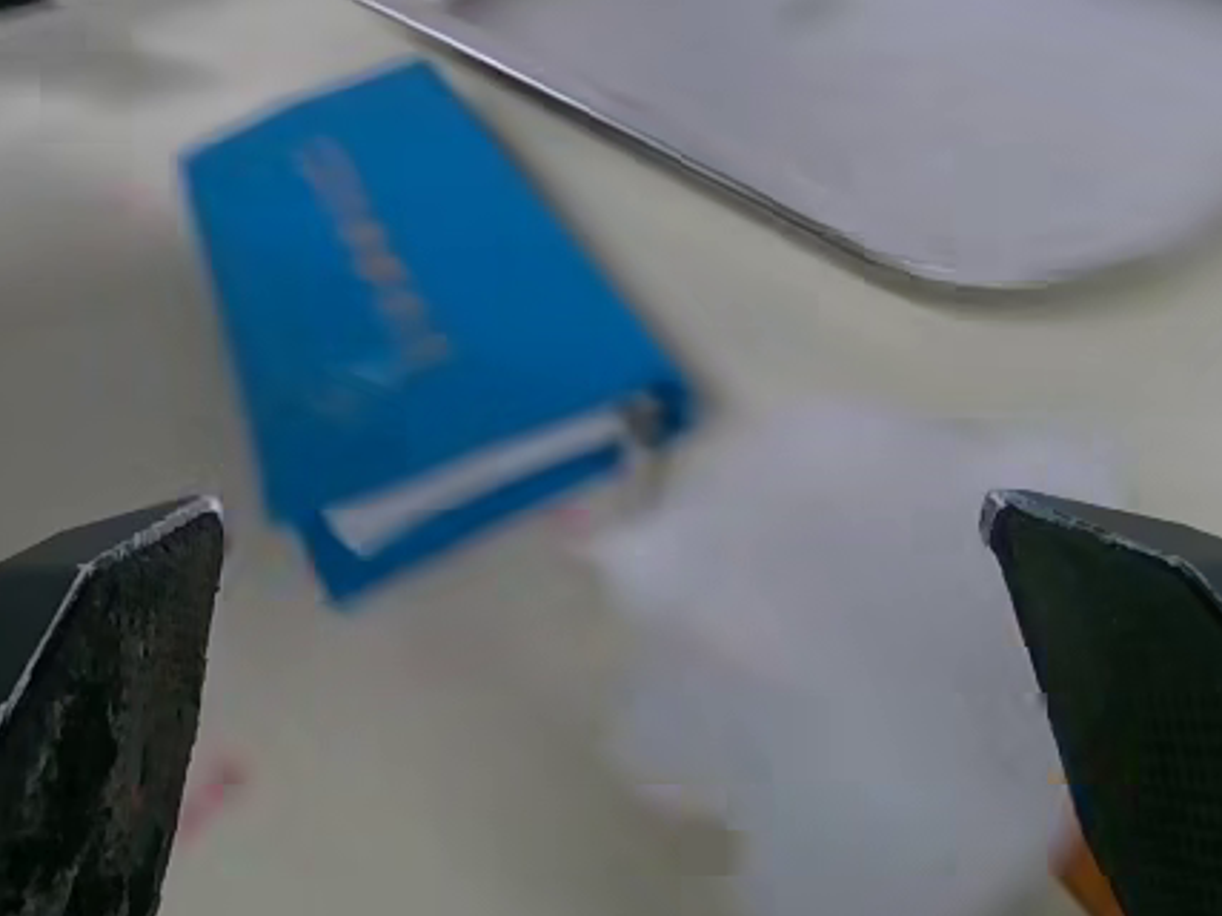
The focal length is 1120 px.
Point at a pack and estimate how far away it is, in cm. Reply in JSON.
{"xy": [416, 304], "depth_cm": 25.0}
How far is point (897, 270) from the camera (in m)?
0.24
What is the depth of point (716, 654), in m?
0.19
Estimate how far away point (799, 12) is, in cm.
33.0
